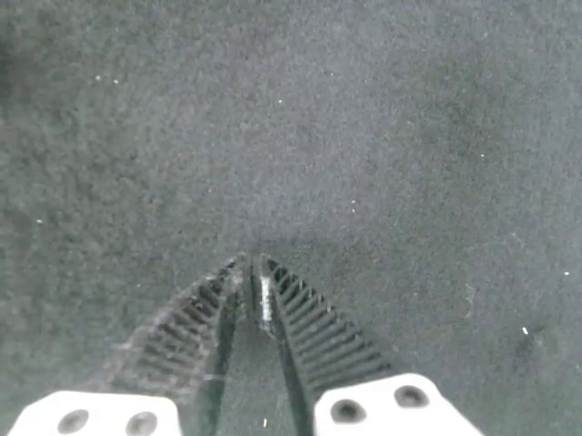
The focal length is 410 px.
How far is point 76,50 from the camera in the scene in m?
0.11

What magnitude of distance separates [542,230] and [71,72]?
0.576 feet

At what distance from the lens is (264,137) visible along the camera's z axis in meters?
0.13

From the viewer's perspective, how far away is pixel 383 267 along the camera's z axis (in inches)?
5.72

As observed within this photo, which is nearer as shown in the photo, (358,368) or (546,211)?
(358,368)

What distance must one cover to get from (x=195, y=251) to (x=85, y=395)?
0.177 feet

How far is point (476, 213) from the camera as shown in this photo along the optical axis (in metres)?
0.16

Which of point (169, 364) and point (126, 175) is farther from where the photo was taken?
point (126, 175)

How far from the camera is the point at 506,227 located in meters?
0.16

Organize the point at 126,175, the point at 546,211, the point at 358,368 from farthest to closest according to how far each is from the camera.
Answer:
the point at 546,211 > the point at 126,175 > the point at 358,368

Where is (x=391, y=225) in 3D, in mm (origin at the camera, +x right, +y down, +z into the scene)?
(34, 3, 146)

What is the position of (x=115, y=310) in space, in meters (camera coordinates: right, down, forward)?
(-0.053, 0.027, 0.120)

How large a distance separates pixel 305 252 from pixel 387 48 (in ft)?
0.25

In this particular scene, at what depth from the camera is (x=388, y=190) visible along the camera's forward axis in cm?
14.5

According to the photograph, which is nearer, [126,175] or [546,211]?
[126,175]

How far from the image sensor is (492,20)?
0.16m

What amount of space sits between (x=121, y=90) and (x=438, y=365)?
143mm

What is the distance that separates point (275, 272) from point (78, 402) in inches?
2.25

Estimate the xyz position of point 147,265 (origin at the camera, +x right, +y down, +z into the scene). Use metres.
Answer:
(-0.044, 0.014, 0.122)

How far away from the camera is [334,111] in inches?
5.41

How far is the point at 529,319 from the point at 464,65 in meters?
0.10

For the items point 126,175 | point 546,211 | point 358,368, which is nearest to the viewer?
point 358,368

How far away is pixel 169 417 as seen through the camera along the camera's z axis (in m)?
0.07
